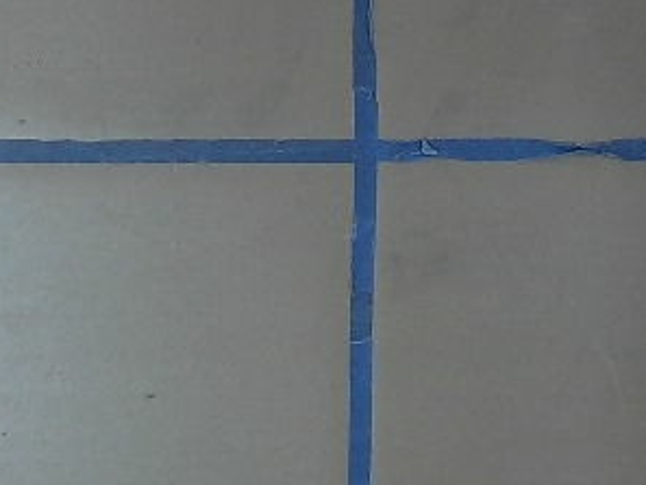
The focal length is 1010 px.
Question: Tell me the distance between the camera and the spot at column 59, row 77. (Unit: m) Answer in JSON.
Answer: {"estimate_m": 0.417}

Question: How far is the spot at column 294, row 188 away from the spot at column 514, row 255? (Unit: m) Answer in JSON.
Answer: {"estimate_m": 0.100}

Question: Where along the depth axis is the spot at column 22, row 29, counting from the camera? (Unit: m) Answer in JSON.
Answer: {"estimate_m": 0.412}

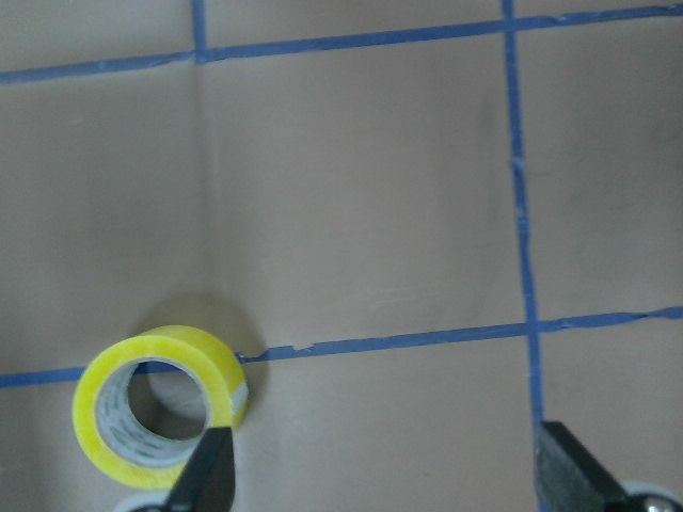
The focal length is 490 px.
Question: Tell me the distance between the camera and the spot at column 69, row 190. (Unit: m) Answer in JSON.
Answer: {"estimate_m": 0.389}

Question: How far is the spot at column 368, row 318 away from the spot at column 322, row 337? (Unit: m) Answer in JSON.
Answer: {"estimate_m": 0.039}

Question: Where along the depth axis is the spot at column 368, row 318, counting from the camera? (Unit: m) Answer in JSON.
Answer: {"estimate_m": 0.391}

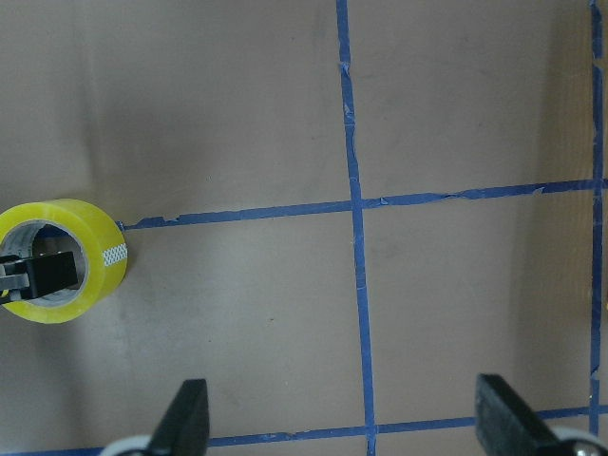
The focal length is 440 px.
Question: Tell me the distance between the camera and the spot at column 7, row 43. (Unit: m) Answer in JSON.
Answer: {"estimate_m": 0.408}

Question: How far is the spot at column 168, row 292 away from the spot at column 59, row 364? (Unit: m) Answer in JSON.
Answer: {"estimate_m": 0.139}

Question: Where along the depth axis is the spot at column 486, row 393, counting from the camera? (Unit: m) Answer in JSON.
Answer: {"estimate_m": 0.137}

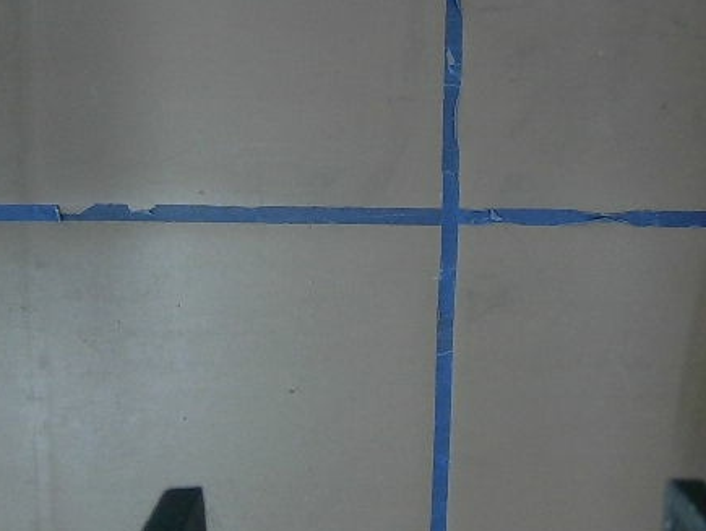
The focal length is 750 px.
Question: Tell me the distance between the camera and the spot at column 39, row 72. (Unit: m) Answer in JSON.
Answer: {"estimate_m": 0.430}

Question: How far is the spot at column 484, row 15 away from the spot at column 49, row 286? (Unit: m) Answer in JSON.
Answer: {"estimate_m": 0.301}

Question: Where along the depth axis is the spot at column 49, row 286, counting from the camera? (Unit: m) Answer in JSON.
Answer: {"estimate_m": 0.455}

